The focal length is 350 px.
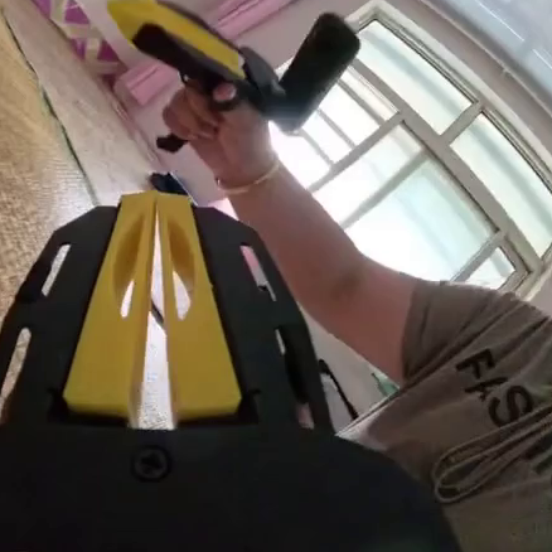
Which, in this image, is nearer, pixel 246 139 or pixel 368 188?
pixel 246 139

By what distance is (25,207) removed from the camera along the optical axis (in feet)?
0.775

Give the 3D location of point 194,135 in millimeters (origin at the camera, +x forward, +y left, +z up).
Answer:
(279, 66, 118)

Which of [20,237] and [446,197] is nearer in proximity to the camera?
[20,237]

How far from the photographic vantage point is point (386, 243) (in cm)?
217.1

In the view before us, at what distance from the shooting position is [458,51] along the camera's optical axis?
206.2 cm

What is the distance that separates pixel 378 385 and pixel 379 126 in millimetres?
1562

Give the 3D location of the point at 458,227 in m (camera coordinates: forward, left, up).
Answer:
(2.172, -1.166, 0.242)

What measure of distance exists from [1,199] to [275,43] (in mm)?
2431

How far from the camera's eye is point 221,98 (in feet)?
0.758

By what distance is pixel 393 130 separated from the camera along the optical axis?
220.5cm

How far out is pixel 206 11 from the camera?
2058mm

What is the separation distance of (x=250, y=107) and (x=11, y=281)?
21.3 cm

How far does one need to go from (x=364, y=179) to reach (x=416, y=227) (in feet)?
1.429

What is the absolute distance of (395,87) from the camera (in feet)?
7.374

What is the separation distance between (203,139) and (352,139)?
7.050 ft

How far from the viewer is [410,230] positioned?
2179 millimetres

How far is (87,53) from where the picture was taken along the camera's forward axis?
1.713 m

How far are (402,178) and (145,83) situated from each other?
1760mm

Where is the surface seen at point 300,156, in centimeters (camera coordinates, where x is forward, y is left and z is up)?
(220.7, -17.8, 73.7)
